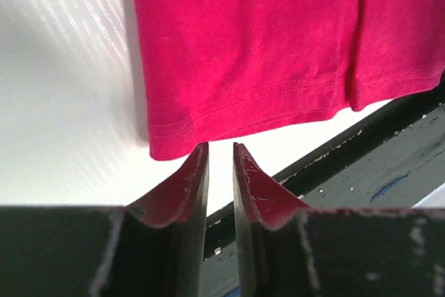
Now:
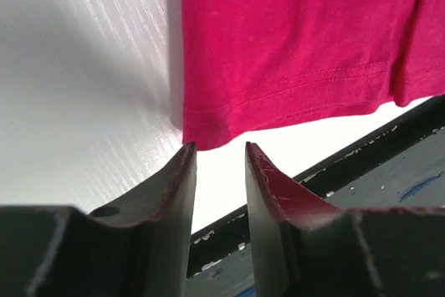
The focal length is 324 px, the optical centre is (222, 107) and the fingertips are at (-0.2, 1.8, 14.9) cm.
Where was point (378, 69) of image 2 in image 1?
[327, 79]
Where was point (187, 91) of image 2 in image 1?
[149, 108]
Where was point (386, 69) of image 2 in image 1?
[334, 79]
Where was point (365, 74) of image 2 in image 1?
[315, 84]
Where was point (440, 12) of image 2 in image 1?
[383, 24]
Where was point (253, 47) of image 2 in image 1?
[207, 65]
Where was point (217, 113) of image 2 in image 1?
[178, 126]
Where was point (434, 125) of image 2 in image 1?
[395, 127]
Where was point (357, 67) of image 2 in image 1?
[307, 78]
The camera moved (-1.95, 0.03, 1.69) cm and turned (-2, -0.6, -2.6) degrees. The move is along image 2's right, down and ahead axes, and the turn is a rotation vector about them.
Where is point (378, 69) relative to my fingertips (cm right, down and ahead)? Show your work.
In image 1: (327, 79)
Lens distortion: small
Without the rotation = (327, 79) rotated by (2, 0.6, 2.6) degrees = (333, 72)
Shift in x = 333 - 378 = -45 px
Pixels from centre = 333 - 222 = 111 px
Depth = (focal length * move right - pixels from centre * move ahead) / shift = (324 * (-1.95) - 111 * 1.69) / (-45) = (-631.8 - 187.59) / (-45) = -819.39 / (-45) = 18.2 cm
Right of the camera = (x - centre x) * depth / focal length = (378 - 222) * 18.2 / 324 = 8.8 cm
Down from the camera = (y - centre y) * depth / focal length = (69 - 107) * 18.2 / 324 = -2.1 cm
From the fingertips = (right, down, depth) - fingertips = (8.8, -2.1, 18.2) - (-0.2, 1.8, 14.9) = (9.0, -3.9, 3.3) cm
Is that point where the fingertips would close? no
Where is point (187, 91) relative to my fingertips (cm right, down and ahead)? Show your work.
In image 1: (149, 108)
Lens distortion: small
Without the rotation = (149, 108) rotated by (2, 0.6, 2.6) degrees = (153, 93)
Shift in x = 153 - 187 = -34 px
Pixels from centre = 153 - 222 = -69 px
Depth = (focal length * move right - pixels from centre * move ahead) / shift = (324 * (-1.95) - (-69) * 1.69) / (-34) = (-631.8 - (-116.61)) / (-34) = -515.19 / (-34) = 15.2 cm
Right of the camera = (x - centre x) * depth / focal length = (187 - 222) * 15.2 / 324 = -1.6 cm
Down from the camera = (y - centre y) * depth / focal length = (91 - 107) * 15.2 / 324 = -0.8 cm
From the fingertips = (right, down, depth) - fingertips = (-1.6, -0.8, 15.2) - (-0.2, 1.8, 14.9) = (-1.4, -2.6, 0.3) cm
Is that point where the fingertips would close? no
